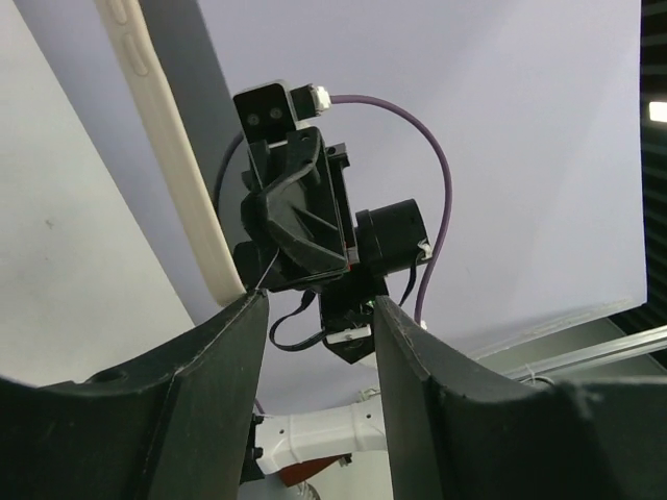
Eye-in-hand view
I'm wondering how far point (141, 155) is from point (606, 199). Give it in centimetres. No need to be exact. Answer: 91 cm
I'm wondering how far point (449, 319) is from point (251, 147). Give it in centimetres. No need to be exact. Answer: 75 cm
I'm wondering how far point (70, 99) is from point (154, 426). Give it in centimetres. No need to be exact. Answer: 80 cm
